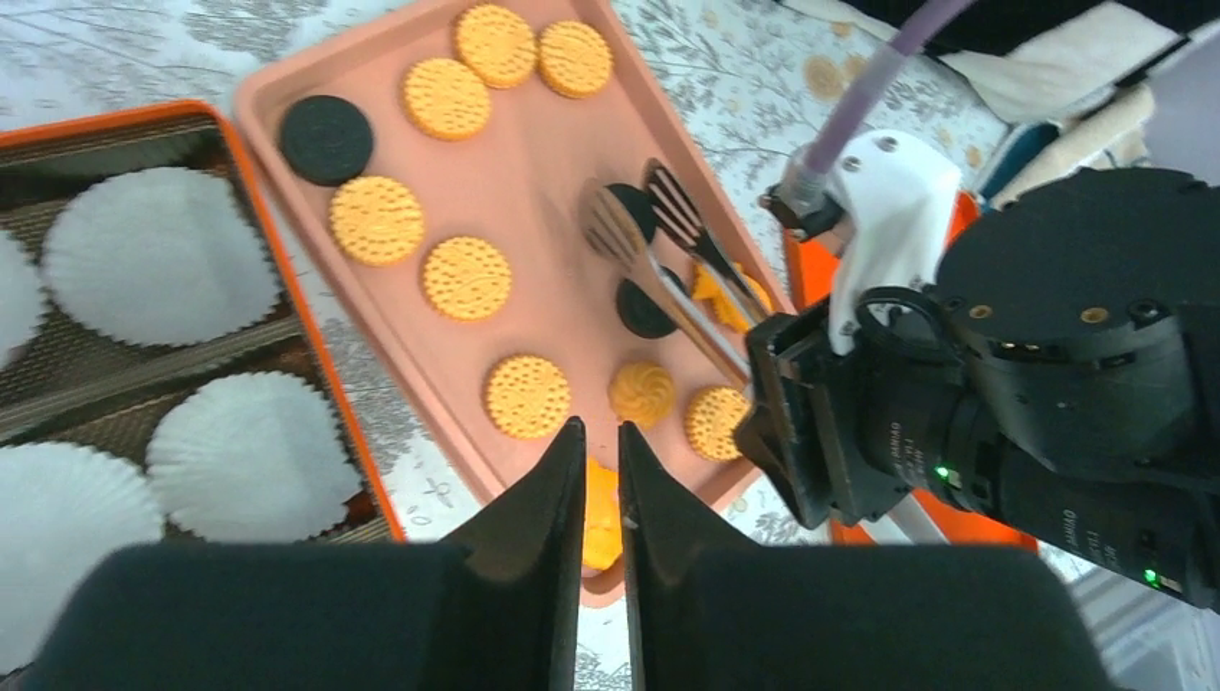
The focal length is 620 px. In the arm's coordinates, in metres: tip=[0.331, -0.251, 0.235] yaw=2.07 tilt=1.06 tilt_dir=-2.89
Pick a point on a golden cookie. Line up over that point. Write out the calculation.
Golden cookie: at (374, 205)
Spot straight below the gripper: (464, 433)
Gap right in the image ~ -0.050 m
Gap up in the image ~ 0.119 m
Image right, in the arm's axes = (cos(yaw), sin(yaw)) = (cos(2.07), sin(2.07)) = (-0.479, 0.878)
Image up, in the arm's axes = (-sin(yaw), cos(yaw)) = (-0.878, -0.479)
Move = gap right * image right + gap up * image up = -0.050 * (-0.479, 0.878) + 0.119 * (-0.878, -0.479) = (-0.081, -0.101) m
Goal = tip + move = (0.331, -0.251) + (-0.081, -0.101) = (0.250, -0.352) m
Length of the move = sqrt((-0.081)**2 + (-0.101)**2) = 0.129 m
Lined up before moving (within 0.02 m)? 0.129 >= 0.02, so no
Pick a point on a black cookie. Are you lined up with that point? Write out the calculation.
Black cookie: at (324, 128)
Spot straight below the gripper: (464, 433)
Gap right in the image ~ -0.077 m
Gap up in the image ~ 0.156 m
Image right, in the arm's axes = (cos(yaw), sin(yaw)) = (cos(2.07), sin(2.07)) = (-0.479, 0.878)
Image up, in the arm's axes = (-sin(yaw), cos(yaw)) = (-0.878, -0.479)
Move = gap right * image right + gap up * image up = -0.077 * (-0.479, 0.878) + 0.156 * (-0.878, -0.479) = (-0.100, -0.142) m
Goal = tip + move = (0.331, -0.251) + (-0.100, -0.142) = (0.231, -0.393) m
Length of the move = sqrt((-0.100)**2 + (-0.142)**2) = 0.174 m
Lined up (within 0.02 m)? 0.174 >= 0.02, so no
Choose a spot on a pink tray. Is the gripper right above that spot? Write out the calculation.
Pink tray: at (497, 183)
Spot straight below the gripper: (464, 433)
Gap right in the image ~ 0.016 m
Gap up in the image ~ 0.147 m
Image right, in the arm's axes = (cos(yaw), sin(yaw)) = (cos(2.07), sin(2.07)) = (-0.479, 0.878)
Image up, in the arm's axes = (-sin(yaw), cos(yaw)) = (-0.878, -0.479)
Move = gap right * image right + gap up * image up = 0.016 * (-0.479, 0.878) + 0.147 * (-0.878, -0.479) = (-0.137, -0.056) m
Goal = tip + move = (0.331, -0.251) + (-0.137, -0.056) = (0.194, -0.307) m
Length of the move = sqrt((-0.137)**2 + (-0.056)**2) = 0.148 m
Lined up (within 0.02 m)? 0.148 >= 0.02, so no
